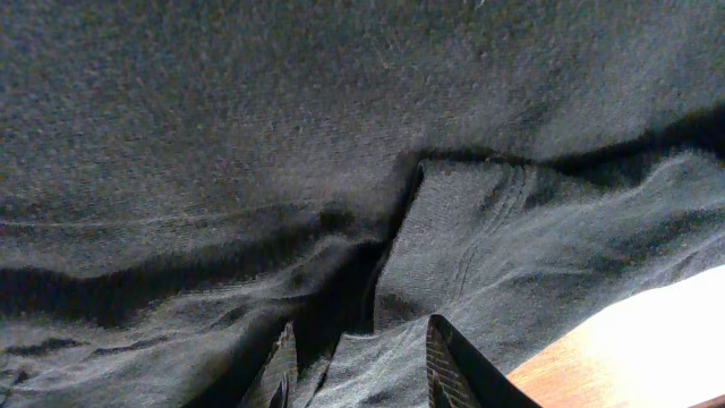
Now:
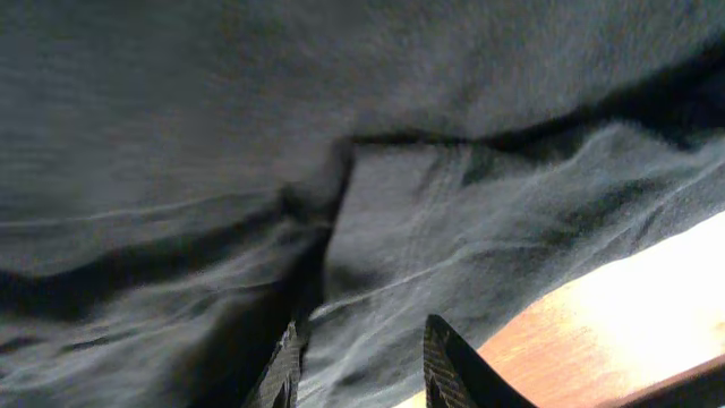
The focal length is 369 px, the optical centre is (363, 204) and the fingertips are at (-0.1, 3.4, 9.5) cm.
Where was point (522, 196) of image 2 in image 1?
[575, 221]
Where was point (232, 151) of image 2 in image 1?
[291, 158]
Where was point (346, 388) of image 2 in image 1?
[371, 406]
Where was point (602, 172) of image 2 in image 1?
[661, 201]
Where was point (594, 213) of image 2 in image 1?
[647, 242]
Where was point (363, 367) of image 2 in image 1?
[390, 387]
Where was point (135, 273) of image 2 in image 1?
[175, 280]
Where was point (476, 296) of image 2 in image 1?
[514, 321]
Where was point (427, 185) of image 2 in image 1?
[490, 206]
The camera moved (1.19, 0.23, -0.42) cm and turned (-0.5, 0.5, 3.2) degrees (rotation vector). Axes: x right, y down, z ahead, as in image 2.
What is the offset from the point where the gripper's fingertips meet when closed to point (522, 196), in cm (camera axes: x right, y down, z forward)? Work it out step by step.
In image 1: (575, 221)
Lens distortion: small
Without the rotation = (575, 221) rotated by (0.5, -0.5, -3.2) degrees = (571, 206)
Disparity in x = 571 - 522 = 49 px
Pixels from centre = 571 - 363 = 208 px
Depth = (focal length * move right - pixels from centre * move ahead) / disparity = (369 * 1.19 - 208 * (-0.42)) / 49 = (439.11 - (-87.36)) / 49 = 526.47 / 49 = 10.7 cm
Right of the camera = (x - centre x) * depth / focal length = (522 - 363) * 10.7 / 369 = 4.6 cm
Down from the camera = (y - centre y) * depth / focal length = (196 - 204) * 10.7 / 369 = -0.2 cm
From the fingertips = (right, down, depth) - fingertips = (4.6, -0.2, 10.7) - (-0.1, 3.4, 9.5) = (4.7, -3.6, 1.2) cm
Between the fingers? no
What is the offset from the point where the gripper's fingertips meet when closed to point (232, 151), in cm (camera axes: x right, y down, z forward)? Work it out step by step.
In image 1: (291, 158)
Lens distortion: small
Without the rotation = (291, 158) rotated by (0.5, -0.5, -3.2) degrees = (285, 159)
Disparity in x = 285 - 232 = 53 px
Pixels from centre = 285 - 363 = -78 px
Depth = (focal length * move right - pixels from centre * move ahead) / disparity = (369 * 1.19 - (-78) * (-0.42)) / 53 = (439.11 - 32.76) / 53 = 406.35 / 53 = 7.7 cm
Right of the camera = (x - centre x) * depth / focal length = (232 - 363) * 7.7 / 369 = -2.7 cm
Down from the camera = (y - centre y) * depth / focal length = (151 - 204) * 7.7 / 369 = -1.1 cm
From the fingertips = (right, down, depth) - fingertips = (-2.7, -1.1, 7.7) - (-0.1, 3.4, 9.5) = (-2.6, -4.5, -1.8) cm
Between the fingers? no
